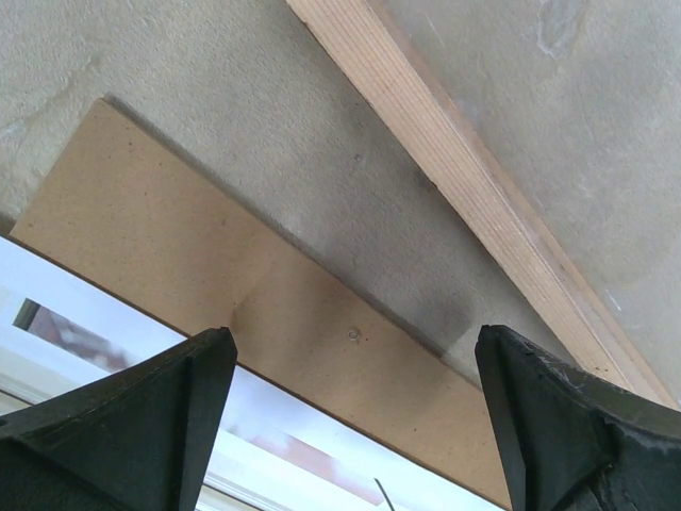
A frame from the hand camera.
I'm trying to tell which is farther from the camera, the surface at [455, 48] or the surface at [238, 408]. surface at [238, 408]
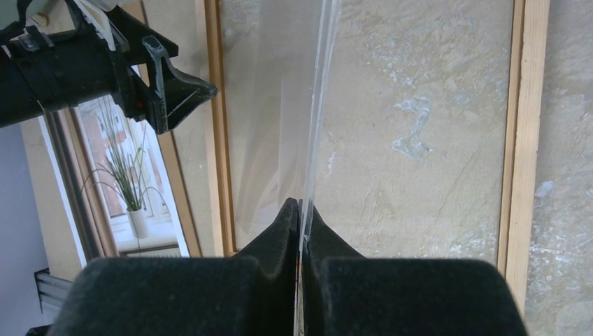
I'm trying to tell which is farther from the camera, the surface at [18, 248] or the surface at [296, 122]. surface at [18, 248]
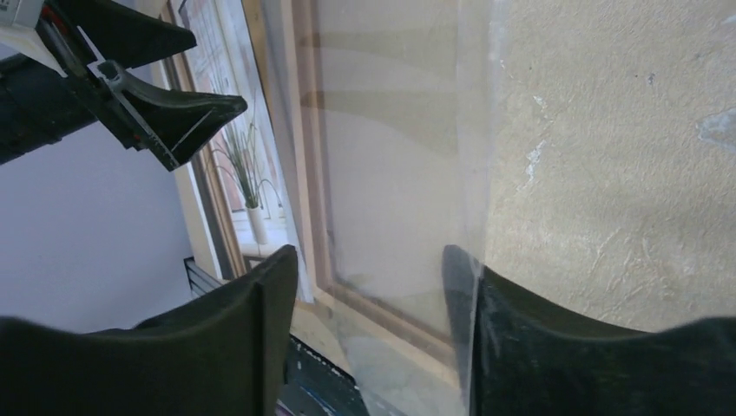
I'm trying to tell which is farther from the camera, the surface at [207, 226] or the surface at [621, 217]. surface at [207, 226]
